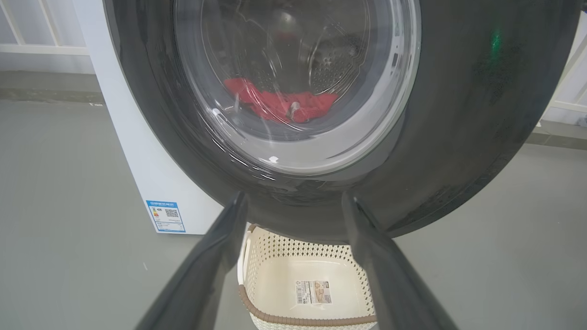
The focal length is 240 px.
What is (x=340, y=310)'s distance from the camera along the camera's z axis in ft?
1.655

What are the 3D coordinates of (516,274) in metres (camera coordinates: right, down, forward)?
(0.601, 0.297, 0.610)

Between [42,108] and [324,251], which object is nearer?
[324,251]

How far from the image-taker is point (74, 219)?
635 millimetres

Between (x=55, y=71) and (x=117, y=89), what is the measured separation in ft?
3.776

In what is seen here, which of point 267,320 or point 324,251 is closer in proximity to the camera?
point 267,320

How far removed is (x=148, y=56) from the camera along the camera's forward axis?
12.97 inches

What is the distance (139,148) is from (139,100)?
0.134 meters

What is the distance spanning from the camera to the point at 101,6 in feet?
0.998

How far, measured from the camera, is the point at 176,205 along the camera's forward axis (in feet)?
1.811

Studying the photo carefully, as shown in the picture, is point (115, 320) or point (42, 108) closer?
point (115, 320)

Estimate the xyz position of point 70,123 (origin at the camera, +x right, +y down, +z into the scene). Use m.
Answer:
(-0.966, -0.178, 0.981)

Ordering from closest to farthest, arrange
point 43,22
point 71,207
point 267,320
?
point 267,320
point 71,207
point 43,22

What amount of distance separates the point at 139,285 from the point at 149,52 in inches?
19.31

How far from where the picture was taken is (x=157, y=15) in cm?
31.2

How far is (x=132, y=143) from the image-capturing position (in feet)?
1.460

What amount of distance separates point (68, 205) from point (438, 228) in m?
1.107

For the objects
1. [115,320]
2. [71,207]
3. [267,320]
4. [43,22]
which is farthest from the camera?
[43,22]

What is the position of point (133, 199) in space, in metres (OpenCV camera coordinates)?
(-0.484, 0.105, 0.705)

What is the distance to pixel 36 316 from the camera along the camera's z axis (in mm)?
446

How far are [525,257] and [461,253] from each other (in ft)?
0.666

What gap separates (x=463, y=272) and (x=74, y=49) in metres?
1.637

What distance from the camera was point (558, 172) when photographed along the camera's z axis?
1.001 m
